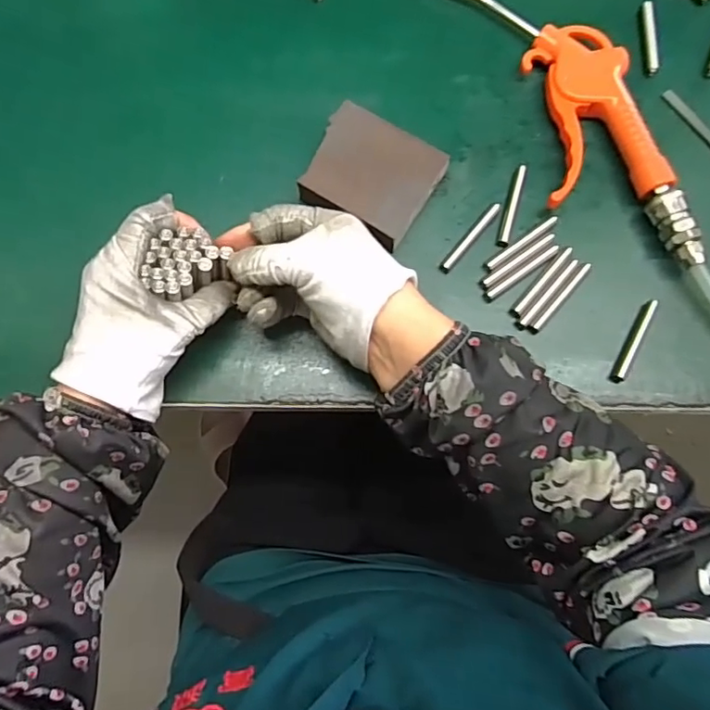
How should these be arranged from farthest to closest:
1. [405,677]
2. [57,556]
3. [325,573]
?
[325,573], [57,556], [405,677]

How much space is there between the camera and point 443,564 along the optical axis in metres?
0.48

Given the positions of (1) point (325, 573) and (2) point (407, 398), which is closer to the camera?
(2) point (407, 398)

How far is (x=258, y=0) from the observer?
419mm

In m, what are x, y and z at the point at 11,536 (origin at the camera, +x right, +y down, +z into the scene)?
(-0.173, 0.091, 0.279)

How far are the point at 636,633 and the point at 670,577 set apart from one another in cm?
3.0

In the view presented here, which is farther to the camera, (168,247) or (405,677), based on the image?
(168,247)

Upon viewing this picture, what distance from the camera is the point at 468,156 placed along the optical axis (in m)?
0.39

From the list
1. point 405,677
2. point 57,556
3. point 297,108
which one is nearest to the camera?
point 405,677

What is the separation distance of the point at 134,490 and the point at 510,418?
220 millimetres

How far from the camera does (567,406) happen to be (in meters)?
0.29

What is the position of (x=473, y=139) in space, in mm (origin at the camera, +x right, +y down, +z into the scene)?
(83, -151, 390)

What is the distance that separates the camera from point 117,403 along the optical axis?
12.16 inches

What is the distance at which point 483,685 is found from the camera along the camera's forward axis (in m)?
0.24

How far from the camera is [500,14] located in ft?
1.32

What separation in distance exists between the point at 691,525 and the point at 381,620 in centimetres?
17.5

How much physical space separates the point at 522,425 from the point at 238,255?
17.8cm

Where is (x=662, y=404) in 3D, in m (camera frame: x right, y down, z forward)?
(0.192, 0.031, 0.347)

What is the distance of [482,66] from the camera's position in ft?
1.33

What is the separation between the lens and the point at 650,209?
36.6 centimetres

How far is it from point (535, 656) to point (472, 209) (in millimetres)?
269

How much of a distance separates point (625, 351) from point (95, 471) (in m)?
0.32

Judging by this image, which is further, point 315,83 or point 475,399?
point 315,83
